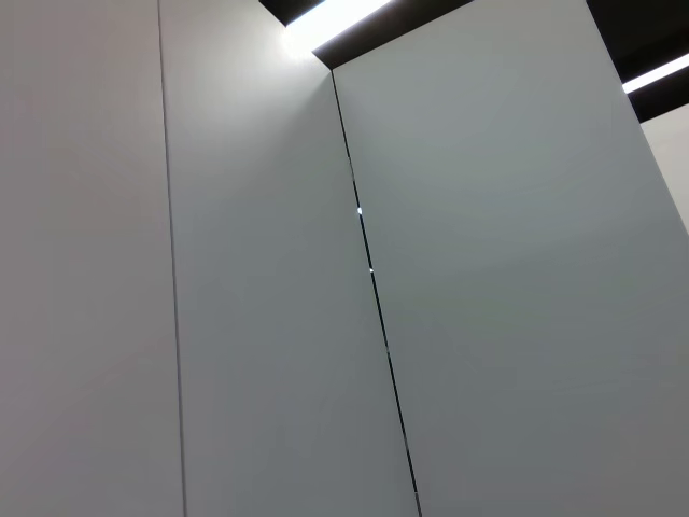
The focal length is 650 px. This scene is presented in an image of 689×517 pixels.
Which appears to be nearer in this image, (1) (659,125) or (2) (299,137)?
(2) (299,137)

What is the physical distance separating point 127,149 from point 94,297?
15.4 centimetres

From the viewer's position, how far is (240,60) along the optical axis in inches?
33.23

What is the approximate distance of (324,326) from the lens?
32.44 inches

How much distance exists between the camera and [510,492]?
82.1 centimetres

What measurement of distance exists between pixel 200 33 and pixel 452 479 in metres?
0.637

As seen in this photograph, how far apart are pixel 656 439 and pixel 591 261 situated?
0.752 ft

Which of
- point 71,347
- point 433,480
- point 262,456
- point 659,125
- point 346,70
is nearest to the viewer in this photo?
point 71,347

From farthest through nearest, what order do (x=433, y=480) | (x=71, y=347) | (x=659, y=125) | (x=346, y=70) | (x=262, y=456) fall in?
(x=659, y=125)
(x=346, y=70)
(x=433, y=480)
(x=262, y=456)
(x=71, y=347)

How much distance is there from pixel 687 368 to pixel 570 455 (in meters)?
0.169

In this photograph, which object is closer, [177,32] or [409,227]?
[177,32]

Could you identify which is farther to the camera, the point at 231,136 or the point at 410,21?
the point at 410,21

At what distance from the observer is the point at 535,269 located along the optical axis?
2.914 ft

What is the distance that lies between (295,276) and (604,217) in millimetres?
411

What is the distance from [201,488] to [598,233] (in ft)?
1.950

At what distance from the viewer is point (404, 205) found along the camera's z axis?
1.024m

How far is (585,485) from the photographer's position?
30.90 inches

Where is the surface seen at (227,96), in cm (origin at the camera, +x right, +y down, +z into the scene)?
(-13.1, -19.7, 78.6)

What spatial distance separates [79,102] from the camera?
54.9 cm

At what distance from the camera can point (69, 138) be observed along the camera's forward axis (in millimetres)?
528

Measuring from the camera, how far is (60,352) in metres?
0.462

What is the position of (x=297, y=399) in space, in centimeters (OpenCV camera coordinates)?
(-4.3, 15.0, 71.6)

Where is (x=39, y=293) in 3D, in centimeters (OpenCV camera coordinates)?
(-20.7, 2.2, 46.1)
